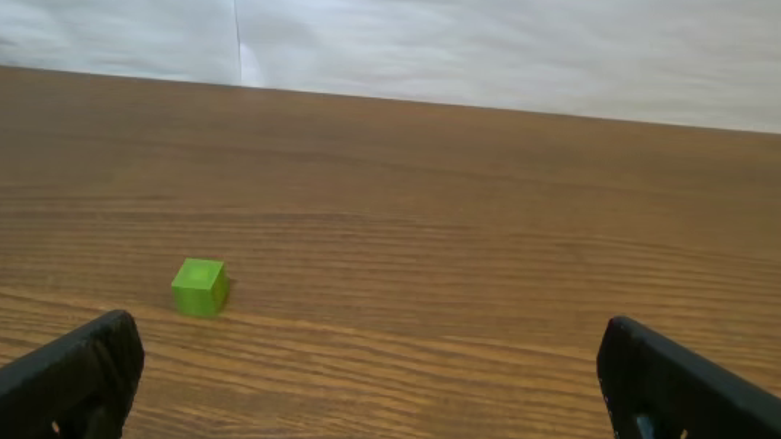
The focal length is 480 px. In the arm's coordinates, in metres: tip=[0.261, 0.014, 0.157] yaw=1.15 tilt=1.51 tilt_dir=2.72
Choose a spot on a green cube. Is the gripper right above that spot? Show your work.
Green cube: at (198, 287)
Going straight down, the gripper lands: below the picture
Offset right in the picture: about -0.106 m
Offset up in the picture: about 0.159 m
Picture right, in the arm's axes = (cos(yaw), sin(yaw)) = (cos(1.15), sin(1.15)) = (0.408, 0.913)
Picture up, in the arm's axes = (-sin(yaw), cos(yaw)) = (-0.913, 0.408)
Move = offset right * picture right + offset up * picture up = -0.106 * (0.408, 0.913) + 0.159 * (-0.913, 0.408) = (-0.188, -0.032) m
Goal = tip + move = (0.261, 0.014) + (-0.188, -0.032) = (0.073, -0.018) m
Length of the move = sqrt((-0.188)^2 + (-0.032)^2) = 0.191 m
Lined up (within 0.02 m)? 0.191 >= 0.02, so no
